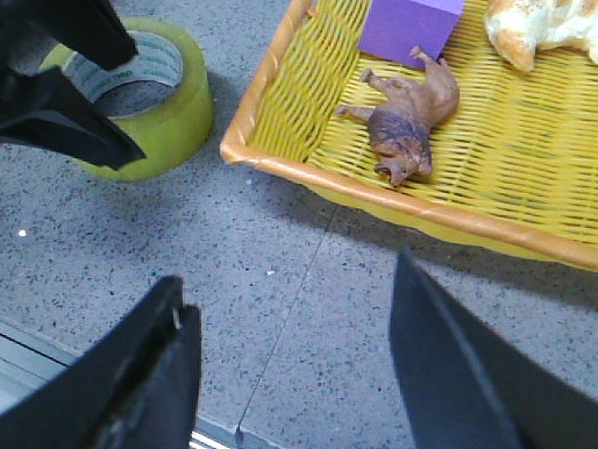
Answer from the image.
The sideways direction that takes the gripper away from the tape is right.
Taking the tape as reference, the yellow basket at (543, 175) appears on the right side in the photo.
